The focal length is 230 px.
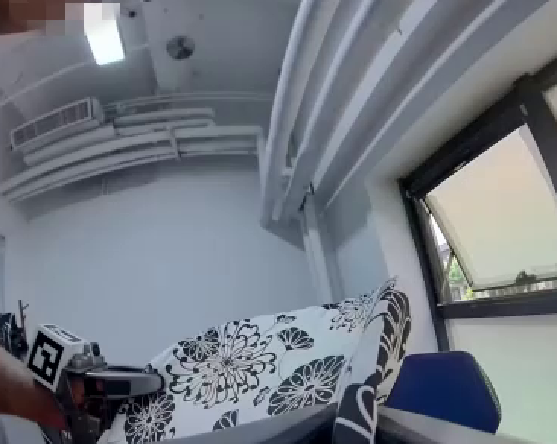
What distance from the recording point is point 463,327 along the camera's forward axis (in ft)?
2.798

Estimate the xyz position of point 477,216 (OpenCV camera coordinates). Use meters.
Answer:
(1.033, -0.093, 0.953)

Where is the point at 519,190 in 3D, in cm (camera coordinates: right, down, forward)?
(104.0, -22.7, 69.7)

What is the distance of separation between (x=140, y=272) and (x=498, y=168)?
97.27 inches

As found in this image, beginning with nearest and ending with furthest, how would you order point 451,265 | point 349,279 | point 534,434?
point 534,434, point 451,265, point 349,279

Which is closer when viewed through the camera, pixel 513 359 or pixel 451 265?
pixel 513 359

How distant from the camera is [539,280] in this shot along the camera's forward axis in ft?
2.007

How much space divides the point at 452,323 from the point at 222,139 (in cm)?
219.9

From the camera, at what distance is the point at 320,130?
119.4 cm

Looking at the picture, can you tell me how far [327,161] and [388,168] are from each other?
411mm

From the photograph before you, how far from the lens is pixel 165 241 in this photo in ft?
6.452

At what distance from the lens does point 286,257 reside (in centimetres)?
201.9

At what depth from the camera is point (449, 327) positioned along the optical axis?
3.113 ft

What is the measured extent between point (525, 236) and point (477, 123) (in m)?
0.586

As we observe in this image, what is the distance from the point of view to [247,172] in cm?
227.3

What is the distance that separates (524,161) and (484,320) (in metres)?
0.782

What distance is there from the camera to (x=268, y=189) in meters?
1.655

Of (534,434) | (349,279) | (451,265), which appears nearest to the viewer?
(534,434)

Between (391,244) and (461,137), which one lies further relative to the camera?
(391,244)

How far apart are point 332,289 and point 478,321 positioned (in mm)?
1045

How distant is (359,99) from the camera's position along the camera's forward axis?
1.049 m

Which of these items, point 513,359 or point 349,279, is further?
point 349,279

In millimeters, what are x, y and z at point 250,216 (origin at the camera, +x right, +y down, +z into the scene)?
(-246, -49, 2125)
